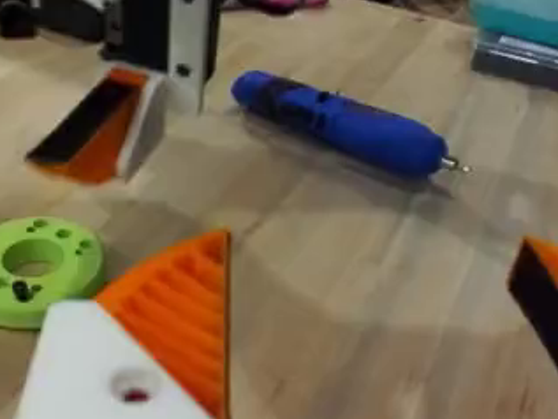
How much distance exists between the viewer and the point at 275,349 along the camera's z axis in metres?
0.382

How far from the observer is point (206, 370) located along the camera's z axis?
168mm

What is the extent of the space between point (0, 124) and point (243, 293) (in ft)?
0.947

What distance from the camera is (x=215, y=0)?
13.58 inches

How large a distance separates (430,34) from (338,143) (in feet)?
1.265

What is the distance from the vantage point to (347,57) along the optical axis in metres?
0.780

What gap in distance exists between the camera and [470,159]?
0.614 m

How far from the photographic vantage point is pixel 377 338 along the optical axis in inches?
15.91

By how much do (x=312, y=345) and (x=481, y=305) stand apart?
130mm

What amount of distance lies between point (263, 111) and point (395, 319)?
26.4 cm

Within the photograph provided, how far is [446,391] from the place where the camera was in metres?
0.378

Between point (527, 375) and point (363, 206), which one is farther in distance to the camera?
point (363, 206)

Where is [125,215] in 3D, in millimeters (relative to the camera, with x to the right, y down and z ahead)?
(-114, 5, 466)

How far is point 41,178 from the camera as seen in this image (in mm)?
490

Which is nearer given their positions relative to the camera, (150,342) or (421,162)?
(150,342)

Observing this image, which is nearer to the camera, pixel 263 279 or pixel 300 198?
pixel 263 279

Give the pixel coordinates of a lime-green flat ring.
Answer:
(29, 268)

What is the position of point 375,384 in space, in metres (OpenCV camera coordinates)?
(0.055, 0.101, 0.373)
